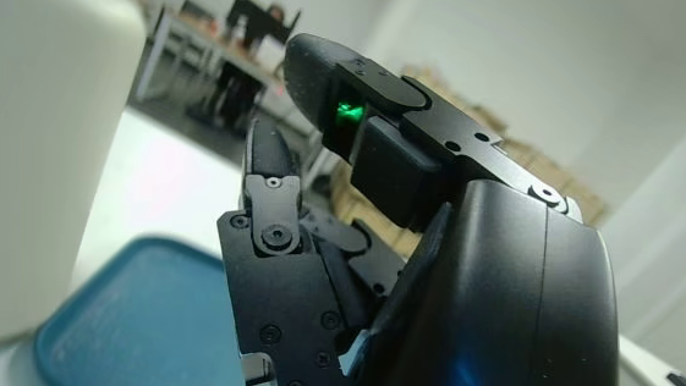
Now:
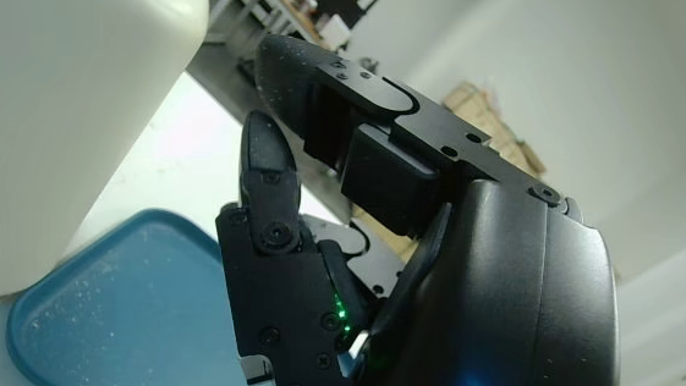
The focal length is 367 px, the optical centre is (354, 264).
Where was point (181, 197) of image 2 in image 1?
[166, 223]
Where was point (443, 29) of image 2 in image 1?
[371, 23]
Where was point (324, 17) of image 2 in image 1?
[255, 43]
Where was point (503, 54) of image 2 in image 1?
[434, 30]
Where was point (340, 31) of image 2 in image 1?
[272, 52]
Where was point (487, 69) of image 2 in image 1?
[423, 48]
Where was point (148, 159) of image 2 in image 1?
[125, 196]
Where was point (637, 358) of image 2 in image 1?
[648, 280]
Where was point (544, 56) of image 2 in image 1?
[474, 21]
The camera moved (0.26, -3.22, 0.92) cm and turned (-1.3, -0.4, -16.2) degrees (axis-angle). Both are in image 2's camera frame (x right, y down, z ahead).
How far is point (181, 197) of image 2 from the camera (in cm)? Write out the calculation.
In image 1: (166, 223)
Lens distortion: small
With the camera's turn undone = (166, 223) rotated by (1.3, 0.4, 16.2) degrees = (188, 164)
Shift in y = 164 - 197 = -33 px
Pixels from centre = 164 - 264 = -100 px
Depth = (focal length * move down - pixels from centre * move ahead) / shift = (367 * (-3.22) - (-100) * 0.92) / (-33) = (-1181.74 - (-92)) / (-33) = -1089.74 / (-33) = 33.0 cm
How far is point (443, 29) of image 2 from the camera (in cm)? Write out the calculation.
In image 1: (371, 23)
Lens distortion: small
With the camera's turn undone = (371, 23) rotated by (1.3, 0.4, 16.2) degrees = (443, 26)
Shift in y = 26 - 29 = -3 px, too small to triangulate
Depth by eye: about 341.3 cm
